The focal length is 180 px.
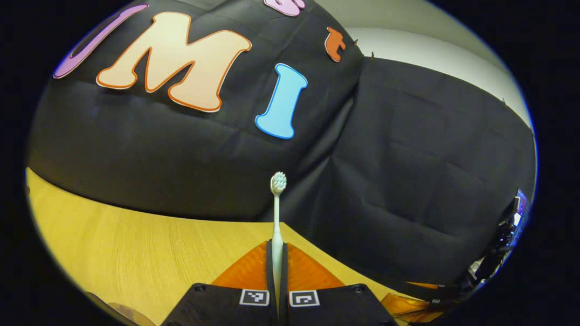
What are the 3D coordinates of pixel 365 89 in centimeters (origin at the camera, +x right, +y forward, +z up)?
(38.3, 74.2, 42.6)

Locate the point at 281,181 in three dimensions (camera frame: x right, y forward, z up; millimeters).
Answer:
(-8, 168, -20)

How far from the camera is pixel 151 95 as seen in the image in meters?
0.273

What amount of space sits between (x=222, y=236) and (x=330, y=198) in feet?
1.765

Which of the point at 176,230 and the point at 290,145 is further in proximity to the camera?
the point at 290,145

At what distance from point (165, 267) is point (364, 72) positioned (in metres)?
1.155

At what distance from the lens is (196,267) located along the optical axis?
24.3 centimetres

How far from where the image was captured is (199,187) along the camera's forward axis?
432 mm

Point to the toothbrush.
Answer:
[277, 215]

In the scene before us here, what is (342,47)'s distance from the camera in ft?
2.151

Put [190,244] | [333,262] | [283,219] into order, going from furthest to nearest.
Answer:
[283,219]
[333,262]
[190,244]

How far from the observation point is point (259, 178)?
569mm

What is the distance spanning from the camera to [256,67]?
0.444 meters

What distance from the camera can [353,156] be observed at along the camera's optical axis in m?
0.742

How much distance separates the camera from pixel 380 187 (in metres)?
0.653

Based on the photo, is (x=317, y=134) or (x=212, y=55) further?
(x=317, y=134)

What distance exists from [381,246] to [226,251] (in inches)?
25.12

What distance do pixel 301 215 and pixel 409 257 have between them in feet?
1.939
